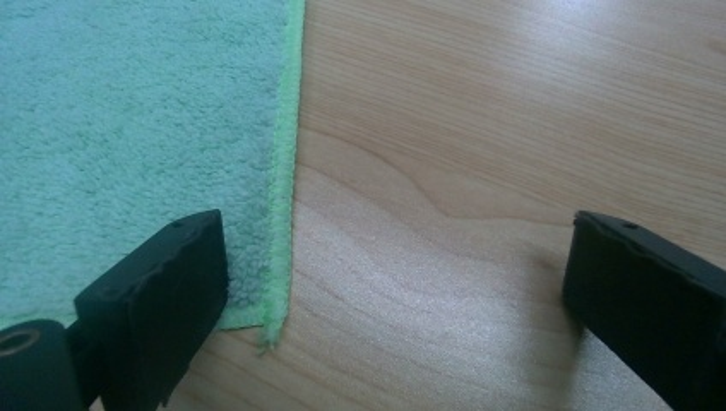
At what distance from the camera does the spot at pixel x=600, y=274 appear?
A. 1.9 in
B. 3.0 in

B

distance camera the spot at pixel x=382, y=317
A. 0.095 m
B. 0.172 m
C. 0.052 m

A

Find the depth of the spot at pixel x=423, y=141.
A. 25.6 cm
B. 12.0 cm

B

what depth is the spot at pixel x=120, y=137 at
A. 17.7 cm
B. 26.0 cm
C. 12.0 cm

C

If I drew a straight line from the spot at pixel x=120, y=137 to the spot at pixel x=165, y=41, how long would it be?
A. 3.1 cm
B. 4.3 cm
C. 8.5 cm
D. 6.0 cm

B

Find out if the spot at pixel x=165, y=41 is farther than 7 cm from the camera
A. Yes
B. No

A

